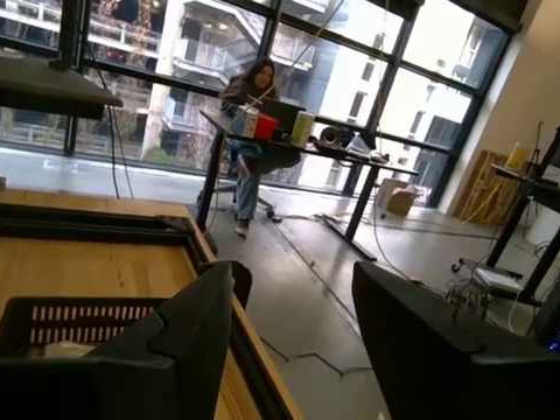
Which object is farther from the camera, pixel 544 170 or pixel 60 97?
pixel 544 170

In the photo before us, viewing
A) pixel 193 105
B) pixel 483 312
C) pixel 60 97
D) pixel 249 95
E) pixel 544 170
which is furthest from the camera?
pixel 193 105

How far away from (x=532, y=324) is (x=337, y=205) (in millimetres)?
2057

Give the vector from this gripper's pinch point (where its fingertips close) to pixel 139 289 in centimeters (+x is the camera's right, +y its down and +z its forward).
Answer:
(-19.4, 8.9, 38.8)

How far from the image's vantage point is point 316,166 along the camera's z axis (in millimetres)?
4257

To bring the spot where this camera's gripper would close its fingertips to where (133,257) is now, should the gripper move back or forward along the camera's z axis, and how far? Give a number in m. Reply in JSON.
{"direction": "forward", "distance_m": 0.460}

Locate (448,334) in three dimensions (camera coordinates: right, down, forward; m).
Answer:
(0.029, 0.021, 0.066)

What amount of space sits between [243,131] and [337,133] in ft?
3.098

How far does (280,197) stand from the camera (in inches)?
152.16

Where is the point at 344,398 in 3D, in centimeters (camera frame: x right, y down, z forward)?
(27.3, 79.9, 161.0)

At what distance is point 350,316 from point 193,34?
2.675 metres

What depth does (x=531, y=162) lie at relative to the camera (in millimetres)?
3036

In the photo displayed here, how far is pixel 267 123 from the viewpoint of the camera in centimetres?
226.6

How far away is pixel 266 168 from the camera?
9.023ft

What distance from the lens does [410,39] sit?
4.147m

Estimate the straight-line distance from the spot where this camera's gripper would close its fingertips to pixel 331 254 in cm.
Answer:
297.3

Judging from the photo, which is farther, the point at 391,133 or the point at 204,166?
the point at 391,133

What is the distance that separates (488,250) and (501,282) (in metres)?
1.506

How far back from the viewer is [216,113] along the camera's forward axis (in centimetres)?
269.2

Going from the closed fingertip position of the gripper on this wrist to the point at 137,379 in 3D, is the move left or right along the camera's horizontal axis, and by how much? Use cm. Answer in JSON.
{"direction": "left", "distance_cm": 2.2}

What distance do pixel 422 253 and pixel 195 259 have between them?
3353mm

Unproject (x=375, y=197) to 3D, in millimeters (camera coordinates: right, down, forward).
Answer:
(1163, -152, 4707)

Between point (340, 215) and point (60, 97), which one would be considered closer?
point (60, 97)

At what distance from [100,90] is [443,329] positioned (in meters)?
1.121

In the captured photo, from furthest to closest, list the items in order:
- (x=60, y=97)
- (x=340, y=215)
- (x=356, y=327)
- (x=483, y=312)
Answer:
(x=340, y=215) > (x=356, y=327) > (x=483, y=312) > (x=60, y=97)

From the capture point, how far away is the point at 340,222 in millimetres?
3694

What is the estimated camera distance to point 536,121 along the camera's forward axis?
505.8 centimetres
